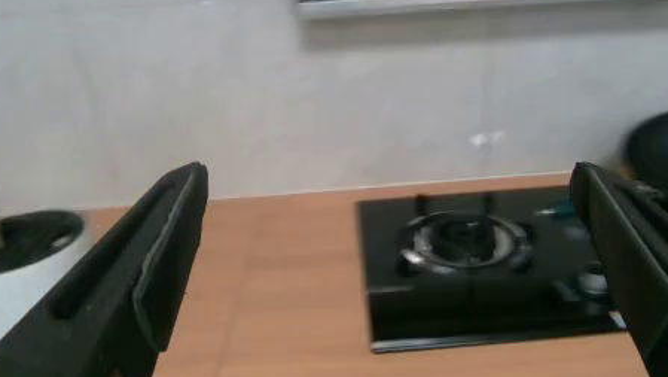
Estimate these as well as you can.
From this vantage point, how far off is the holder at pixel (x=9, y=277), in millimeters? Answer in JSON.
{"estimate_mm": 469}

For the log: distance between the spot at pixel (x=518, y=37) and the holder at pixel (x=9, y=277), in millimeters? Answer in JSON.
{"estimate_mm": 904}

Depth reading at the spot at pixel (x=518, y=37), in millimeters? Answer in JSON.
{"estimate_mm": 937}

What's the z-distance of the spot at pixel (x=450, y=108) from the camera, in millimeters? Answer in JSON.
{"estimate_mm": 1001}

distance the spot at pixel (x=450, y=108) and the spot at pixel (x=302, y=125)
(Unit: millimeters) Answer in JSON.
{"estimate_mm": 310}

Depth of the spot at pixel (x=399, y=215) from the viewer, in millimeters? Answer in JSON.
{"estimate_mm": 908}

